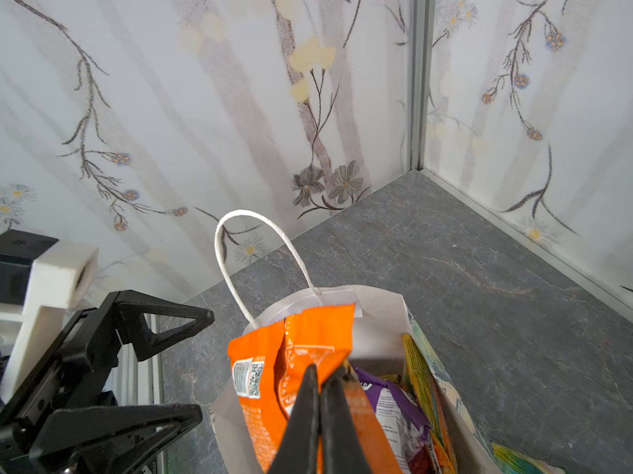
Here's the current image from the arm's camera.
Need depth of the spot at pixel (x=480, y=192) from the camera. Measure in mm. 590 millimeters
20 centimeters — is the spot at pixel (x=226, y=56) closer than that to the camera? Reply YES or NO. NO
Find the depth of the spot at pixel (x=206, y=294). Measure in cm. 61.3 centimeters
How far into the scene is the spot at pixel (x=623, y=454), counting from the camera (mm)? 321 millimeters
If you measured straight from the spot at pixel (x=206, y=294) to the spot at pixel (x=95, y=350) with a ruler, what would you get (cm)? 41.6 centimeters
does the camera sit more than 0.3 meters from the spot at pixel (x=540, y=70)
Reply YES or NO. YES
